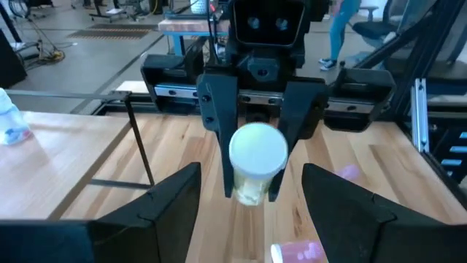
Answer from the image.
**Tell me the distance from the viewpoint to the bottle at pixel (15, 131).
(A) 13 centimetres
(B) 60 centimetres
(C) 29 centimetres
(D) 6 centimetres**
(C)

**Report the depth value at the white cap at pixel (258, 149).
(A) 15 centimetres
(B) 11 centimetres**
(B)

**the white cap at pixel (258, 149) how wide
Round it.**
3 centimetres

